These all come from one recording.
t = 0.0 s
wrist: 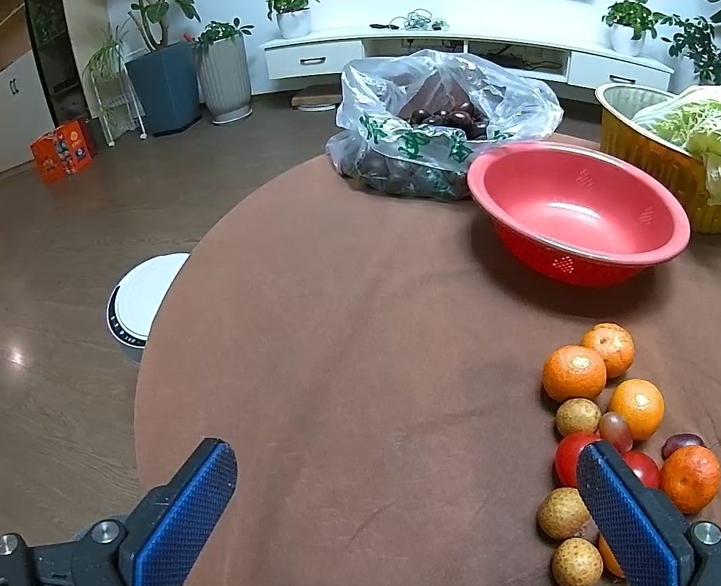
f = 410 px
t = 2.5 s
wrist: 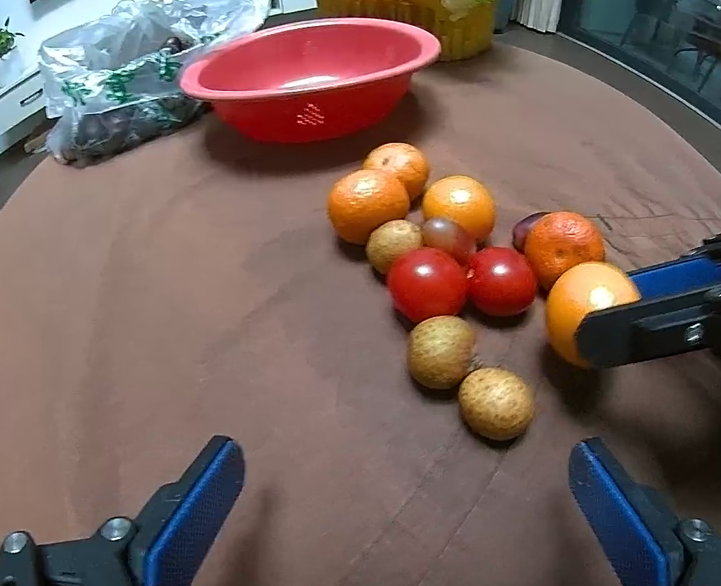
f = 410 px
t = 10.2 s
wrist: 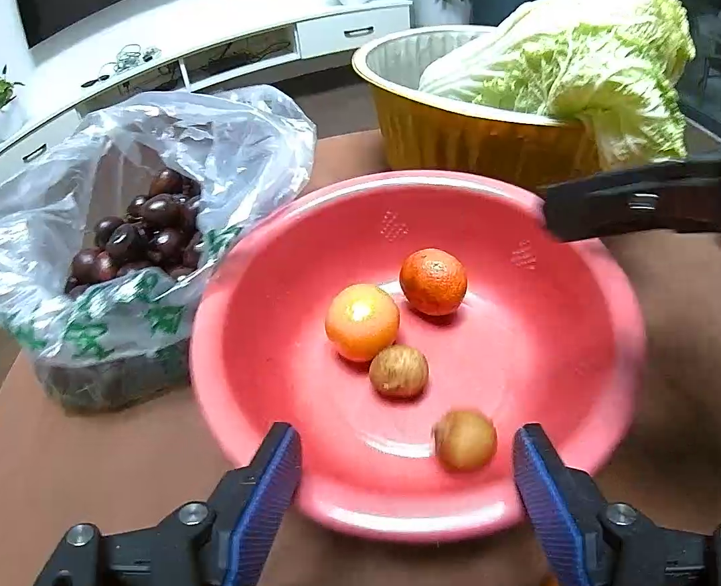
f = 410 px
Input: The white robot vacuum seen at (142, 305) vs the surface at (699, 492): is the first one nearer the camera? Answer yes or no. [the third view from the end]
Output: no
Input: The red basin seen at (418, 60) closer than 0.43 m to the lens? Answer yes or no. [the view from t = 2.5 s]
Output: yes
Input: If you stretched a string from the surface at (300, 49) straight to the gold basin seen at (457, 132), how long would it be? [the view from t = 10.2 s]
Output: 1.658 m
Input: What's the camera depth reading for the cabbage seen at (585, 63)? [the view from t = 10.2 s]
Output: 0.165 m
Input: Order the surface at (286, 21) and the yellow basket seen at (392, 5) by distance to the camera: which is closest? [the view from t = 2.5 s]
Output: the yellow basket seen at (392, 5)
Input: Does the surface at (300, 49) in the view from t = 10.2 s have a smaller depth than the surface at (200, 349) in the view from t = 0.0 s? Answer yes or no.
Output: no
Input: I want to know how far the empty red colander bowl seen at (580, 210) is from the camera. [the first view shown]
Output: 0.369 m
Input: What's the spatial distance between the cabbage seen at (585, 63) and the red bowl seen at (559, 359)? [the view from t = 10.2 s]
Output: 0.153 m
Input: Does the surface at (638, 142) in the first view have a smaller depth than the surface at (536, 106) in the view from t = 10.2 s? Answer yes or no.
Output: no
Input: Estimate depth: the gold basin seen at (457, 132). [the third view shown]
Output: 0.238 m
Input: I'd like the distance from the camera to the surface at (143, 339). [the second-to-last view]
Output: 0.182 m
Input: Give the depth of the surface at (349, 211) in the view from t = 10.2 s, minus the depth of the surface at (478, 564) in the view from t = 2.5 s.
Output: 0.121 m
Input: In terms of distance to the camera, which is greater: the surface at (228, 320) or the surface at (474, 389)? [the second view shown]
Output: the surface at (228, 320)
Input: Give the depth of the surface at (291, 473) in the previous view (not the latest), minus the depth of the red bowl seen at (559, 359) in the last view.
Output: -0.046 m
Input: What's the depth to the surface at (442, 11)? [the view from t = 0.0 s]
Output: 1.774 m
